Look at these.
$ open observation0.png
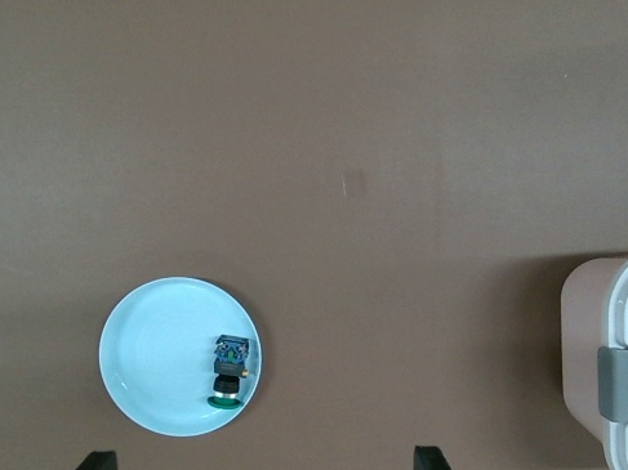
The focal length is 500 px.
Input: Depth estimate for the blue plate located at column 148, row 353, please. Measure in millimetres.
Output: 567 mm
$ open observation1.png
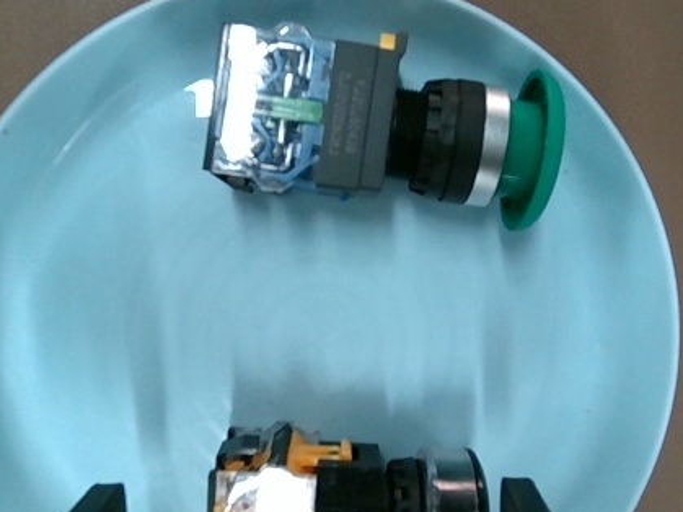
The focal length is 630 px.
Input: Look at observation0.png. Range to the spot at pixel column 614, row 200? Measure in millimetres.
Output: 576 mm
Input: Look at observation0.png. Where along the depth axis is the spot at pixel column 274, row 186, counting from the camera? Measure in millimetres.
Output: 570 mm
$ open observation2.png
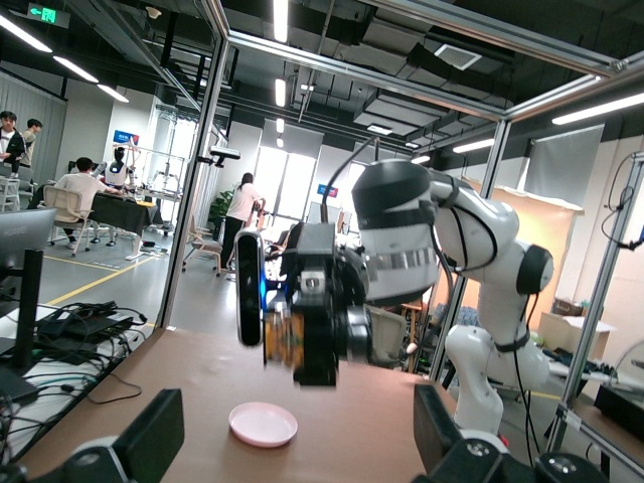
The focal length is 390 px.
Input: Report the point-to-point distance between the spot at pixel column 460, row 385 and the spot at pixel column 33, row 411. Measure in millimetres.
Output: 1032 mm
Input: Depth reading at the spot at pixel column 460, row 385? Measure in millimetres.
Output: 1026 mm
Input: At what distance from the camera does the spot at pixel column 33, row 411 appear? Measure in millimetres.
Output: 882 mm
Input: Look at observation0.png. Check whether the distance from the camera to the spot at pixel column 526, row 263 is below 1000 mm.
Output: yes
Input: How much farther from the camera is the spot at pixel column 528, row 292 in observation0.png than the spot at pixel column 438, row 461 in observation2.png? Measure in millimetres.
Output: 461 mm
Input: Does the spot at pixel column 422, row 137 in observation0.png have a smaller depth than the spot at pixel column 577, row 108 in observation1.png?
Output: no
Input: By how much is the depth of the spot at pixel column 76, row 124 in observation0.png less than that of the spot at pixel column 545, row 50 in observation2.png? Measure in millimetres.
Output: 453 mm
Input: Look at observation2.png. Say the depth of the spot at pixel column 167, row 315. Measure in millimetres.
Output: 1579 mm
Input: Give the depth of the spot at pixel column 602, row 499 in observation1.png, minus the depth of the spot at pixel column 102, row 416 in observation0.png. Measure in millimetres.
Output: -400 mm
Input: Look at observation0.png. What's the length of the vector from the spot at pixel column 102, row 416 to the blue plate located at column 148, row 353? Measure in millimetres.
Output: 97 mm
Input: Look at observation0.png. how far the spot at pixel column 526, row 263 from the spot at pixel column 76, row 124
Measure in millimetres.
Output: 536 mm
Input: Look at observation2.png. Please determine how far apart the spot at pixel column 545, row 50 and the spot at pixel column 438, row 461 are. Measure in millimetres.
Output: 1205 mm
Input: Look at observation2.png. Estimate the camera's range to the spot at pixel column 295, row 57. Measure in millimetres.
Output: 1526 mm
